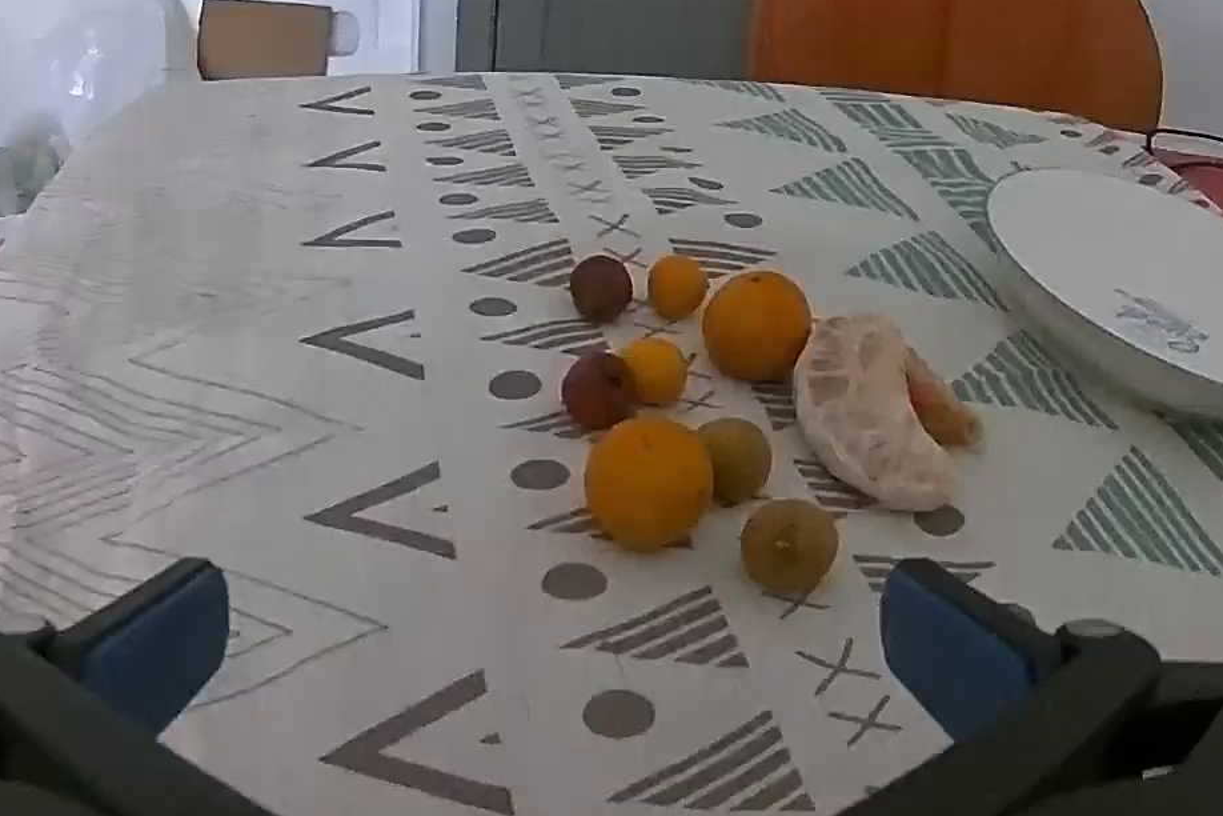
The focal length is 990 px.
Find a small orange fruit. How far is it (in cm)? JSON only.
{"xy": [648, 474], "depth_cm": 27.9}
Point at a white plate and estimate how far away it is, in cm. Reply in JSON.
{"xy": [1151, 287], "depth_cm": 44.5}
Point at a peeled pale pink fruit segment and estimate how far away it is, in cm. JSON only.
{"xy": [862, 426], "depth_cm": 31.9}
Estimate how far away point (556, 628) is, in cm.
25.8
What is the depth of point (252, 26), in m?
1.643
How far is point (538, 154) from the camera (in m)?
0.511
